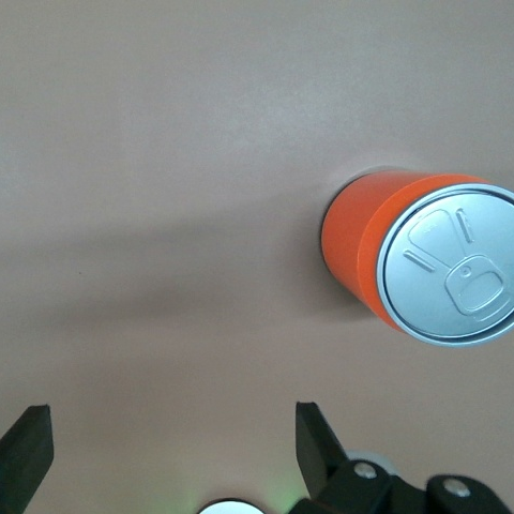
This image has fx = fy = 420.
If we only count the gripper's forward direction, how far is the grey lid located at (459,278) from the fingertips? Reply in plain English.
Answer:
Looking down the gripper's axis, the fingertips are behind the grey lid located at (459,278) by 23.5 centimeters.
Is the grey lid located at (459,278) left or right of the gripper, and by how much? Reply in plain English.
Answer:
Taken left-right from the claw, the grey lid located at (459,278) is located 26.3 centimeters to the right.
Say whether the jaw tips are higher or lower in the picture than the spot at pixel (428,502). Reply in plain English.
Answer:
In the picture, the jaw tips appear higher than the spot at pixel (428,502).
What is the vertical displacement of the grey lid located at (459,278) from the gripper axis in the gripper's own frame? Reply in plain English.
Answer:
In the gripper frame, the vertical correction needed to align with the grey lid located at (459,278) is 1.3 centimeters up.
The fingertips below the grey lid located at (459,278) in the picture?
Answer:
Yes.
